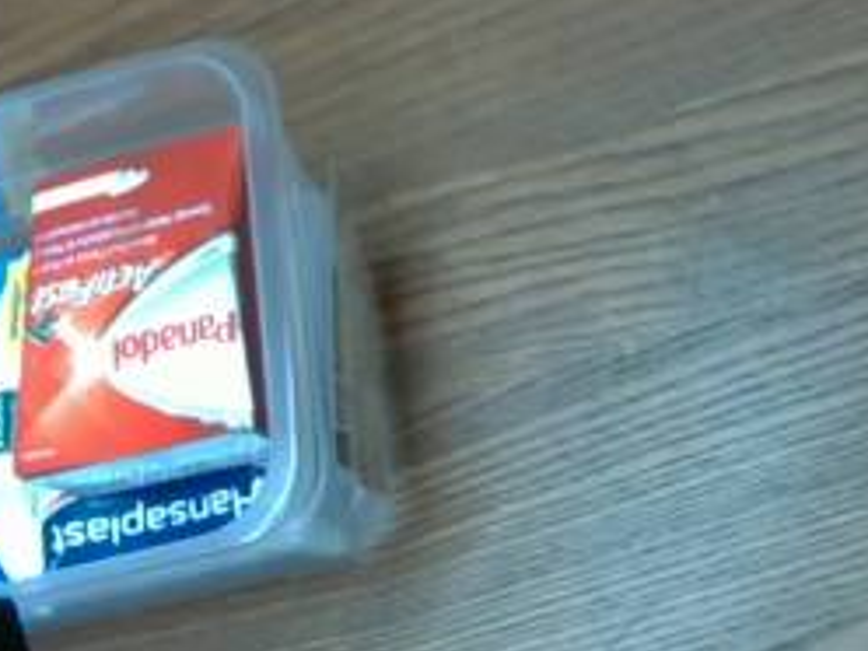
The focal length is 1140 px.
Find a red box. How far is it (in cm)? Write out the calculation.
Location: (138, 386)
Edges: (119, 159), (142, 484)
Size in pixels = √((142 - 119)² + (484 - 159)²) = 326 px
True size ≈ 9.1 cm
Distance from the camera = focal length · true size / size in pixels = 1140 · 9.1 / 326 = 31.8 cm
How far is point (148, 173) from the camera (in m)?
0.314
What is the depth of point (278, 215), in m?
0.282
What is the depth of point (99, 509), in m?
0.317
